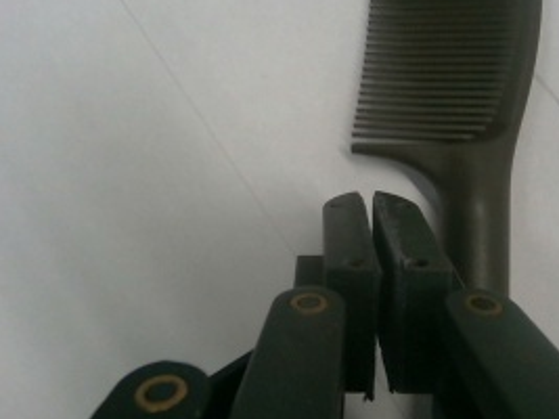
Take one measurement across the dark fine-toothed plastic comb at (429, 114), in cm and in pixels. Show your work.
Physical size ≈ 4.6 cm
Edges: (358, 106), (518, 125)
Size in pixels = √((518 − 358)² + (125 − 106)²) = 161 px
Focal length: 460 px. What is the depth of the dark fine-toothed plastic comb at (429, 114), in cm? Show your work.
Distance from the camera = focal length × physical size ÷ size in pixels = 460 × 4.6 ÷ 161 = 13.1 cm
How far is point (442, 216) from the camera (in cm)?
12.3
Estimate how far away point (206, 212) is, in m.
0.14
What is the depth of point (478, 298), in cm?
7.3
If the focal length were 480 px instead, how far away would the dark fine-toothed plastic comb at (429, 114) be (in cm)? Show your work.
Distance from the camera = focal length × physical size ÷ size in pixels = 480 × 4.6 ÷ 161 = 13.7 cm
